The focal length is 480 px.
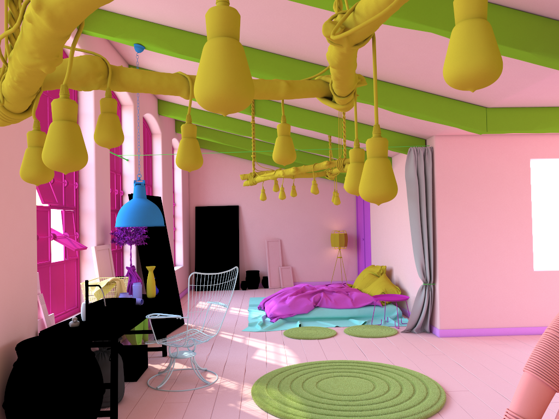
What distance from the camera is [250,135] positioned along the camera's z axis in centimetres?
930

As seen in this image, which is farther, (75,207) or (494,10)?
(75,207)

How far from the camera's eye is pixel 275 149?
2.02m

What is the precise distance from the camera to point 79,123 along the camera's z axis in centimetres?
574

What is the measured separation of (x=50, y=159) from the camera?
111cm

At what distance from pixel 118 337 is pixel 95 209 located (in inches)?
79.7

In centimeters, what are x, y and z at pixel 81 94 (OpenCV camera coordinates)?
(-235, -143, 574)

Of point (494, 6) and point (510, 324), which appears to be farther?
point (510, 324)

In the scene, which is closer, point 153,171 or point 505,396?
point 505,396

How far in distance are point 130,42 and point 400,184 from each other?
538 centimetres

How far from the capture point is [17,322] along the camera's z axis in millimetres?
3846

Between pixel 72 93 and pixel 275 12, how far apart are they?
9.07ft

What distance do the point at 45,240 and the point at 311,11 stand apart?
337 cm

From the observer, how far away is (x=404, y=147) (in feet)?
24.2

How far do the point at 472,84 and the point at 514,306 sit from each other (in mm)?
7088

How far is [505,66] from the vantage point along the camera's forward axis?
13.9 ft

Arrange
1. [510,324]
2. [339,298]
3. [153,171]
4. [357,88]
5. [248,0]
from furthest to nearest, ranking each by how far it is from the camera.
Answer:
[153,171], [339,298], [510,324], [357,88], [248,0]

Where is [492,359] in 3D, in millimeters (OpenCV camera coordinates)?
(2567, 1744, 5830)

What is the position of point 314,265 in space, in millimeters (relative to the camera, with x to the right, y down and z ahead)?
(945, 1352, 12998)

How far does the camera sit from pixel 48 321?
15.1ft

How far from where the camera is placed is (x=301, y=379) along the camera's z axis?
199 inches

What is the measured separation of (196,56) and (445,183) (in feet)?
13.0

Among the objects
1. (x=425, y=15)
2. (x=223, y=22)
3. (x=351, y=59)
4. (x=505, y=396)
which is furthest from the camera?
(x=505, y=396)
